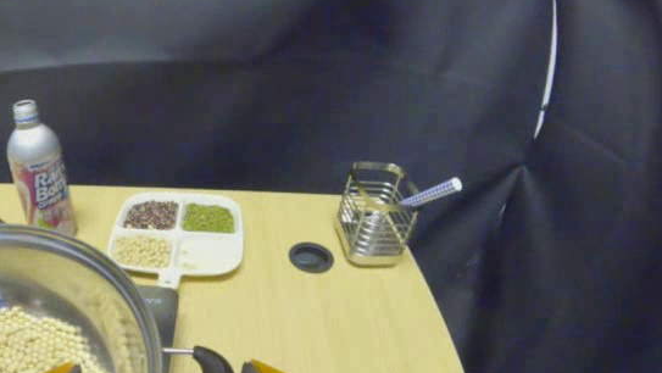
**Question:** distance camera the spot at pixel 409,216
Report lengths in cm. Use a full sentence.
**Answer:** The z-distance from the camera to the spot at pixel 409,216 is 42 cm.

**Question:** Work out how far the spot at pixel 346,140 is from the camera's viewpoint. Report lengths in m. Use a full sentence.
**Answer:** Measured from the camera, the spot at pixel 346,140 is 0.67 m away.

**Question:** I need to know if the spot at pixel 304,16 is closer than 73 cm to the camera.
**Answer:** Yes.

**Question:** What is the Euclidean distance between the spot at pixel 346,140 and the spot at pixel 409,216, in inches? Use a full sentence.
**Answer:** Measured in 3D, the distance from the spot at pixel 346,140 to the spot at pixel 409,216 is 11 in.

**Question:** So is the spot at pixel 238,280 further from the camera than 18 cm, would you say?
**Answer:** Yes.

